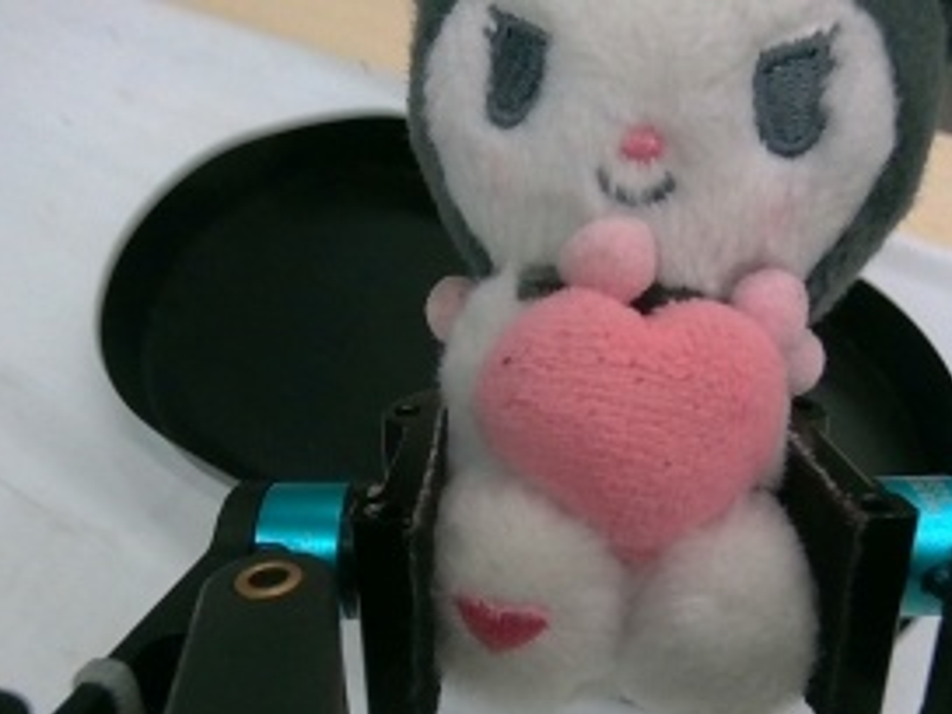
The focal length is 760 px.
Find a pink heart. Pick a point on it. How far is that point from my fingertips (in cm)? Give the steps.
Where the fingertips would meet: pixel (578, 462), depth ~ 11.2 cm
Pink heart: pixel (635, 400), depth ~ 5.8 cm
Forward = object depth - fingertip depth = 5.8 - 11.2 = -5.4 cm
Right of the fingertips ~ 0.0 cm
Down from the fingertips ~ -0.8 cm
Total distance = sqrt(forward**2 + right**2 + down**2) = sqrt((-5.4)**2 + 0.0**2 + (-0.8)**2) = 5.5 cm
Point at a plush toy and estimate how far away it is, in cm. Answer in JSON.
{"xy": [670, 148], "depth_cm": 6.3}
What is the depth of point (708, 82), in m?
0.061
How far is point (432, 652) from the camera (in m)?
0.075
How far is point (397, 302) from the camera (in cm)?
29.3
